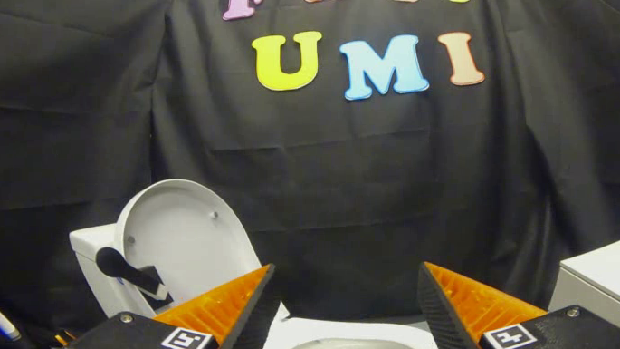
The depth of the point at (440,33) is 116.2 cm.
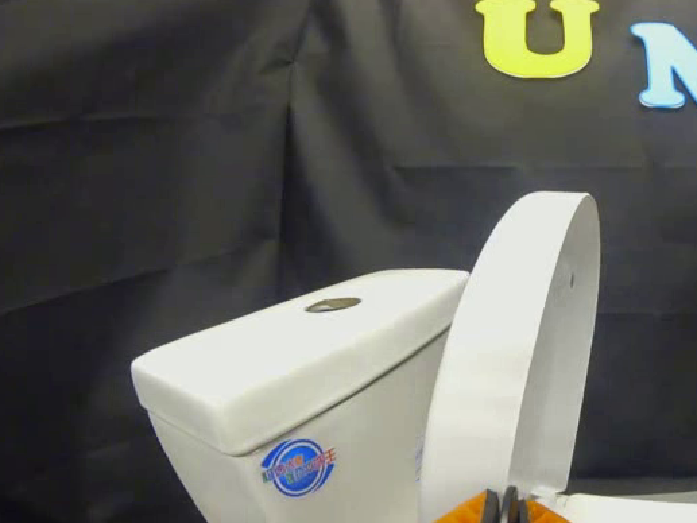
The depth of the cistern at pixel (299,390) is 23.3 cm.
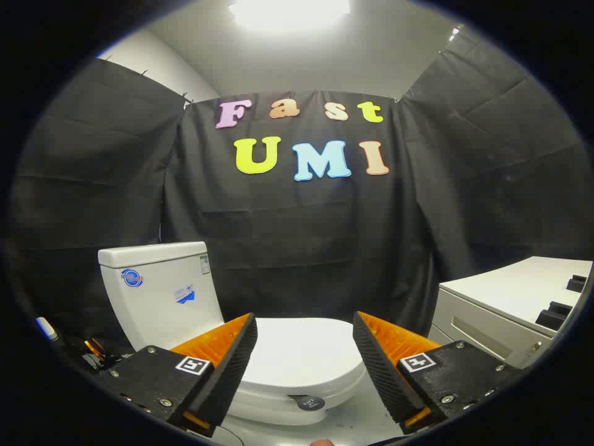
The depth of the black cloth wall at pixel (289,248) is 117.7 cm.
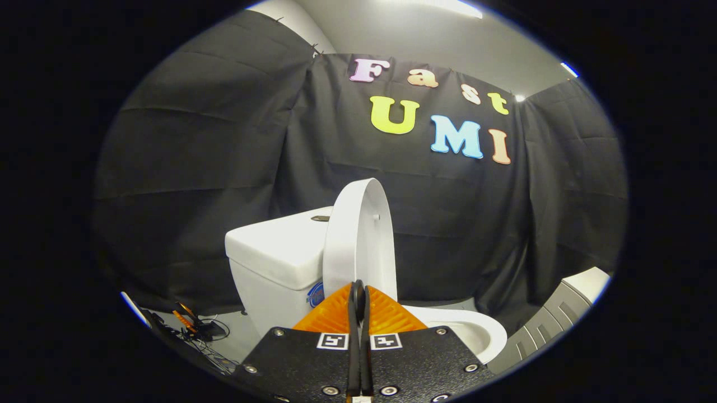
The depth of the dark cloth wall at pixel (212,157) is 55.1 cm.
